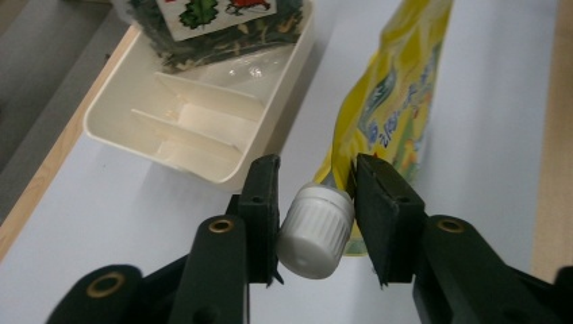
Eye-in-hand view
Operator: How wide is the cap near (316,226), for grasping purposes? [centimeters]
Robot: Approximately 2 cm.
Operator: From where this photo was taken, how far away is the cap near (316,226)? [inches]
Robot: I'd estimate 3 in.
